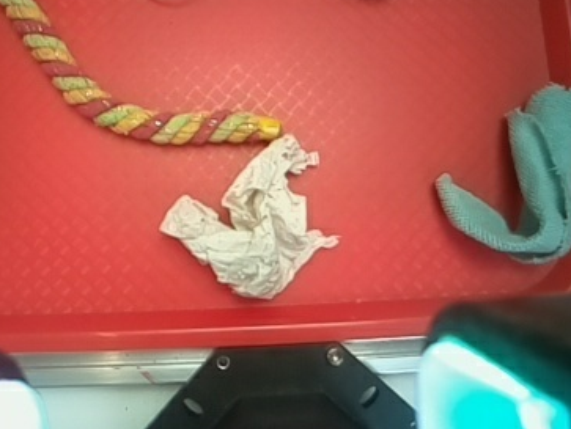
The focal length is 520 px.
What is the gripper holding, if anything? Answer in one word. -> Nothing
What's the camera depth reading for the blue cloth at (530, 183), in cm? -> About 31.6 centimeters.
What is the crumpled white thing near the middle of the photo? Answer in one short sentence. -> It looks like a crumpled piece of tissue or thin paper.
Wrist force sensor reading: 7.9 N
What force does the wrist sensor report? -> 7.9 N
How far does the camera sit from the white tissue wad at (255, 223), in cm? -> About 30.7 centimeters.
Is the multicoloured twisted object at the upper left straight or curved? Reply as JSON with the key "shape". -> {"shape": "curved"}
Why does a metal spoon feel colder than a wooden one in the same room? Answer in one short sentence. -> Metal conducts heat away from your hand faster than wood does.
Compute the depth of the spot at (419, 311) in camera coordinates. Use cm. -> About 31.4 centimeters.
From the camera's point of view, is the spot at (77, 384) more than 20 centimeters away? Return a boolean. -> True
